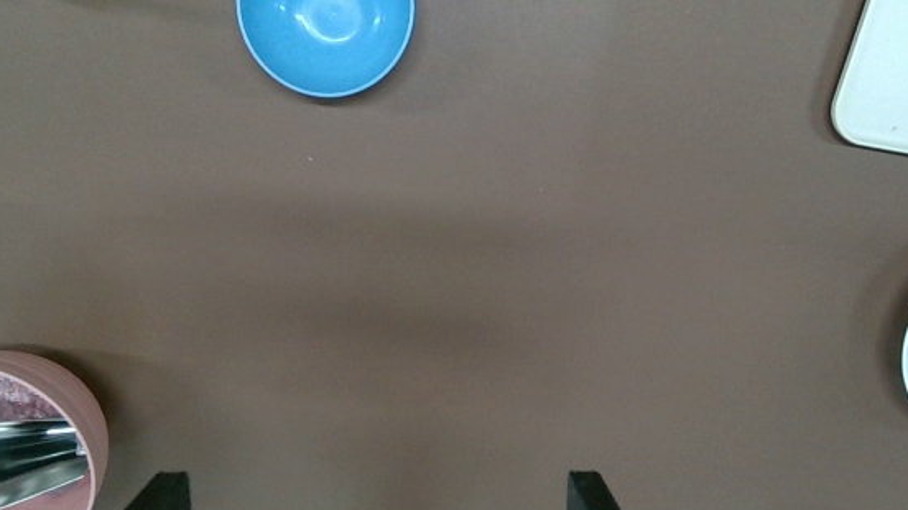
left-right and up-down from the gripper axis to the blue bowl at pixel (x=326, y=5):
Left 6.7 centimetres / up 22.3 centimetres
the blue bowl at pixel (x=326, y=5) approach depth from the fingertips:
37.1 centimetres
